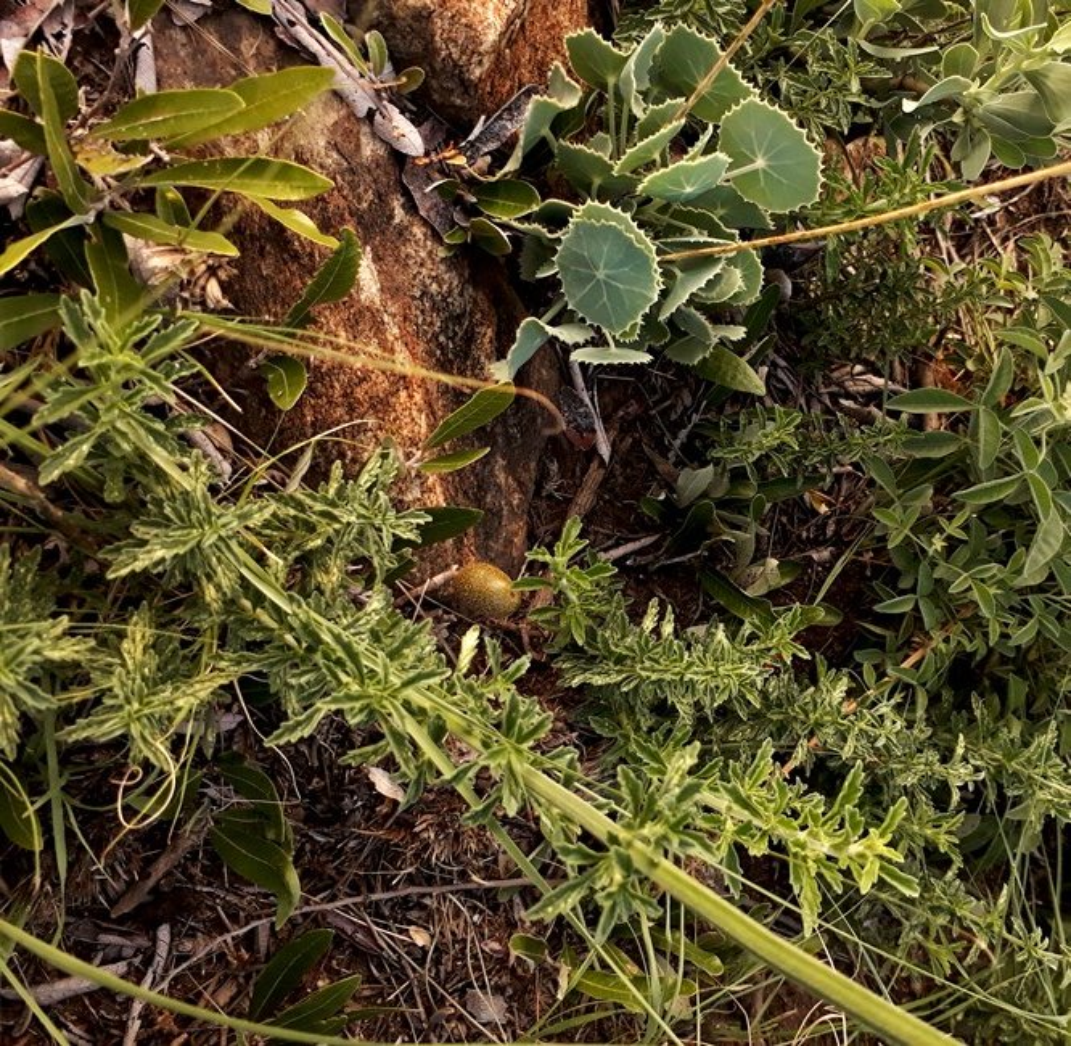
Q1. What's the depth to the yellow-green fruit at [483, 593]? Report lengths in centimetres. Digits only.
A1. 80.4

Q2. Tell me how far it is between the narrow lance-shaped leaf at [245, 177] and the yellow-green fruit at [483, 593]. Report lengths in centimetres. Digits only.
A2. 23.4

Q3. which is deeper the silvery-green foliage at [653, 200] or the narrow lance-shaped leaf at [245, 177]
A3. silvery-green foliage

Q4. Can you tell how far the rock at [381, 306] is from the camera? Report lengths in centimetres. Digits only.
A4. 77.3

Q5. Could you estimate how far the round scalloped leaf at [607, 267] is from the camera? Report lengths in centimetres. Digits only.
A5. 75.9

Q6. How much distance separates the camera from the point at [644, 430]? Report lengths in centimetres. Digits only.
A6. 90.4

